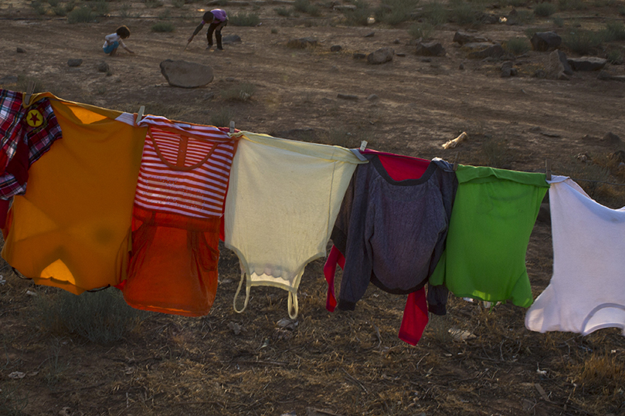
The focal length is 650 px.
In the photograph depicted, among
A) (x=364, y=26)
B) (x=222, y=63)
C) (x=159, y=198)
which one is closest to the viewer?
(x=159, y=198)

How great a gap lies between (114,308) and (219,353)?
955mm

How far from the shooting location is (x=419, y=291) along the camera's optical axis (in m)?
3.69

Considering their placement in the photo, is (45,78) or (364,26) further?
(364,26)

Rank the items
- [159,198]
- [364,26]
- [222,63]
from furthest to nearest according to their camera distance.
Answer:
[364,26]
[222,63]
[159,198]

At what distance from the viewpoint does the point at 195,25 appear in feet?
60.9

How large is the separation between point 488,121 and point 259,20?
1026cm

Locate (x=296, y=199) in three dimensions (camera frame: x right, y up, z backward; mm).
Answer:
(-91, 45, -3484)

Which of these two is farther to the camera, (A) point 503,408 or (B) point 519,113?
(B) point 519,113

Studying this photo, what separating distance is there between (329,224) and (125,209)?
3.60 feet

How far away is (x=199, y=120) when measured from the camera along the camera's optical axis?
10489 millimetres

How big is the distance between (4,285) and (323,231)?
366 centimetres

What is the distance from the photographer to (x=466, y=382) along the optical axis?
4.93m

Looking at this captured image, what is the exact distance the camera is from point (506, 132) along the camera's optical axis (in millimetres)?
10645

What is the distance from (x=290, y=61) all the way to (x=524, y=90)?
5104 mm

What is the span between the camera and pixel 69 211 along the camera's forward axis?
338cm

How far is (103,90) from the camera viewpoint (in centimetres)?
1188

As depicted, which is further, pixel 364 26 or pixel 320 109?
pixel 364 26

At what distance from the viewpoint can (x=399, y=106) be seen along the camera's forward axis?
11.9 meters

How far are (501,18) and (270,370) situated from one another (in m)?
18.2

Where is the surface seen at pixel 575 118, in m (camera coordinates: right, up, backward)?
(4.47, 1.53, -11.65)

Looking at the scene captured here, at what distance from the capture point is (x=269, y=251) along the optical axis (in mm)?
3593

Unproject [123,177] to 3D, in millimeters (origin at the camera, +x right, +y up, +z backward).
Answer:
(-1010, 165, -3381)
